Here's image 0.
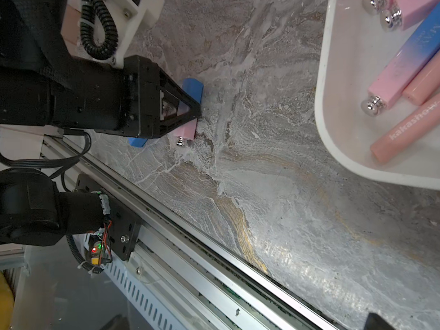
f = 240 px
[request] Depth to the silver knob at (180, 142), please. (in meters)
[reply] 0.333 m
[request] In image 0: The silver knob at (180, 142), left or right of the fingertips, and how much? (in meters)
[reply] left: 0.097 m
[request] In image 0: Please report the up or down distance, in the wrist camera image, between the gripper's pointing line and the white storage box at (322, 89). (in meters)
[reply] up: 0.072 m
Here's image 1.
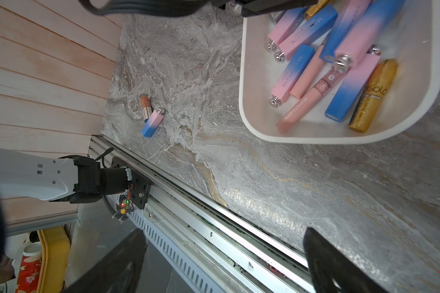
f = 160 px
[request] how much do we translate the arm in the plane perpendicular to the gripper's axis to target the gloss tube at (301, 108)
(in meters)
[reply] right: 0.098 m, up: 0.031 m
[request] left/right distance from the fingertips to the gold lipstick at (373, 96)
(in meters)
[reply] right: 0.156 m
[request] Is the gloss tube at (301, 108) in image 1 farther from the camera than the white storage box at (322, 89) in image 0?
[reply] yes
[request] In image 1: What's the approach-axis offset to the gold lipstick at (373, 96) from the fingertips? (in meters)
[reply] 0.117 m
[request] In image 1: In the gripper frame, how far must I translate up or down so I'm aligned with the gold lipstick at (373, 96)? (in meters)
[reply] up: 0.053 m
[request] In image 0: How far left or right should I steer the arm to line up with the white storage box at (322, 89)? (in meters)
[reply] right: 0.048 m
